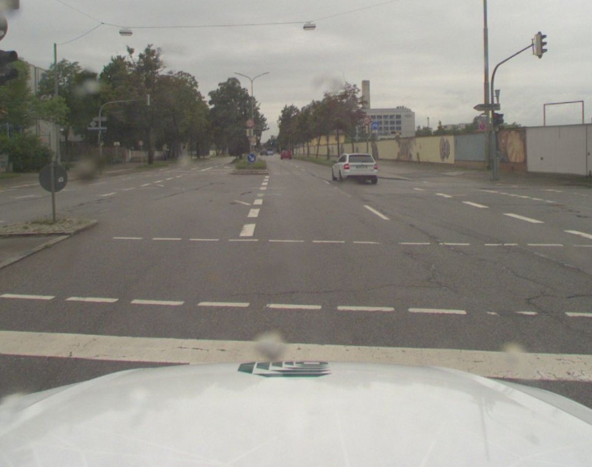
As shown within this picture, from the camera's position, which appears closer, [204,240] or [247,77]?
[204,240]

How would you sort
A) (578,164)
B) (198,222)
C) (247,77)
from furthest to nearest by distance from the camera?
(247,77)
(578,164)
(198,222)

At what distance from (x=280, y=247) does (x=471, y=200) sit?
392 inches

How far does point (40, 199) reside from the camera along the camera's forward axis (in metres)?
20.5

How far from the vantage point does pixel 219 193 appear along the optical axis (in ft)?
66.3

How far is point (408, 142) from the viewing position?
1966 inches

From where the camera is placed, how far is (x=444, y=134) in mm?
39890

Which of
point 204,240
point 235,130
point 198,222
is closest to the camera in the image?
point 204,240

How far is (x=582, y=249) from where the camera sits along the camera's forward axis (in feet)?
28.5

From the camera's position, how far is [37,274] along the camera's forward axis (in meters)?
7.02

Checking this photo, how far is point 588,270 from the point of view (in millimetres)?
7095

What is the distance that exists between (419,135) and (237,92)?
105 feet

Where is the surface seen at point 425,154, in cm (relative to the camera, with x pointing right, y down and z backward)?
(1050, -642, -4504)

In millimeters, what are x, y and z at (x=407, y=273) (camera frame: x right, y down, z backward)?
(1368, 461, -7057)

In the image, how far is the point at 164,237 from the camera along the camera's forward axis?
32.2 ft

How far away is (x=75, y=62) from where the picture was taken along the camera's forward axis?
5588 centimetres

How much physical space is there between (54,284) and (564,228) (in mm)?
9241

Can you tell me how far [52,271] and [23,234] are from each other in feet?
11.6

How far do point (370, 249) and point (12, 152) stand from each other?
45701mm

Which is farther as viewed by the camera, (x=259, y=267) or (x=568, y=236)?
(x=568, y=236)

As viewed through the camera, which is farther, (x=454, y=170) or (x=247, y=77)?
(x=247, y=77)

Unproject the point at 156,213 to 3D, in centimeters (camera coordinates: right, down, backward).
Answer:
(-346, -50, -1348)

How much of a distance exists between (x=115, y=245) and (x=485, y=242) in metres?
6.11
